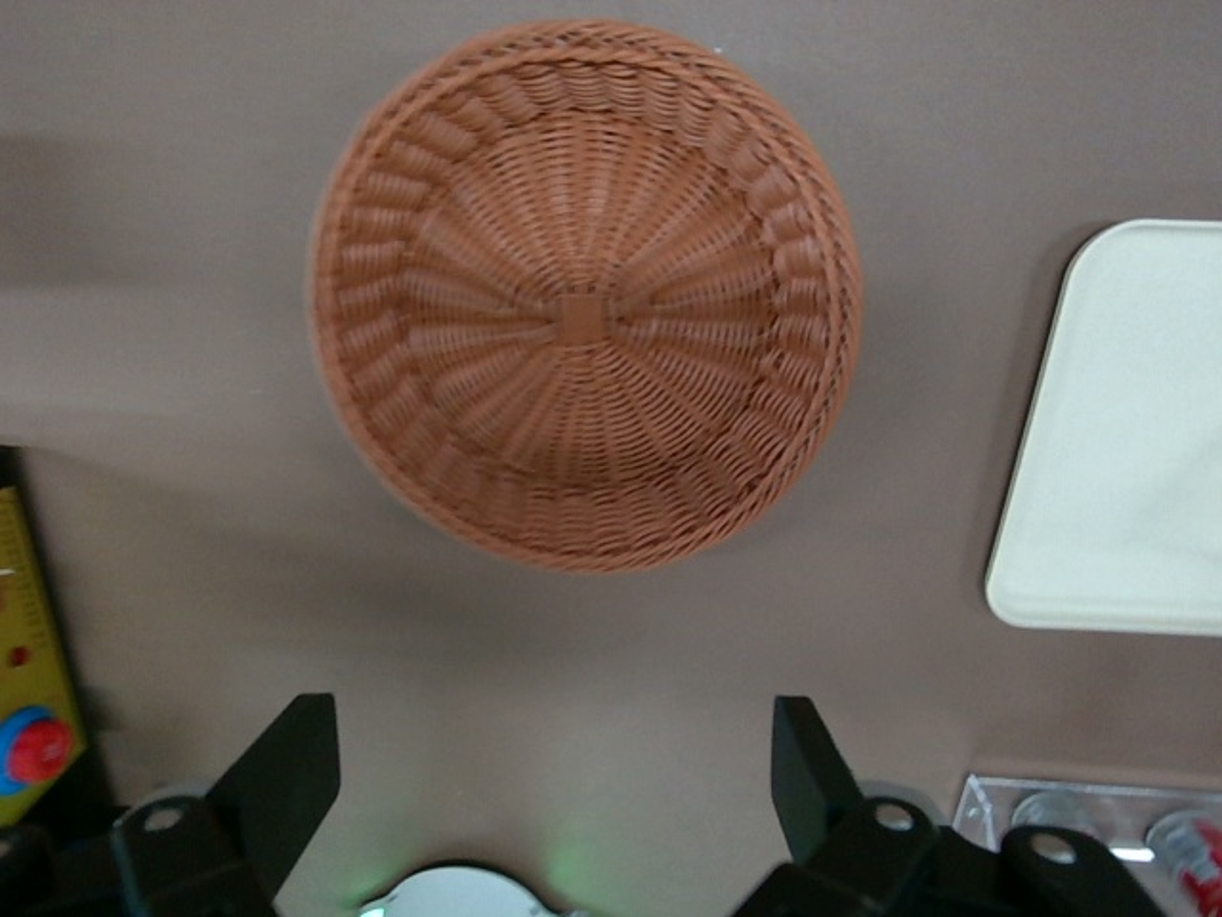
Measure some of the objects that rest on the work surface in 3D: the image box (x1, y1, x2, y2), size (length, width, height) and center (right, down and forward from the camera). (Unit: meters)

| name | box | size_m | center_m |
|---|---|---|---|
| brown wicker basket | [313, 21, 861, 571] | [0.283, 0.280, 0.060] | [-0.015, -0.076, 0.419] |

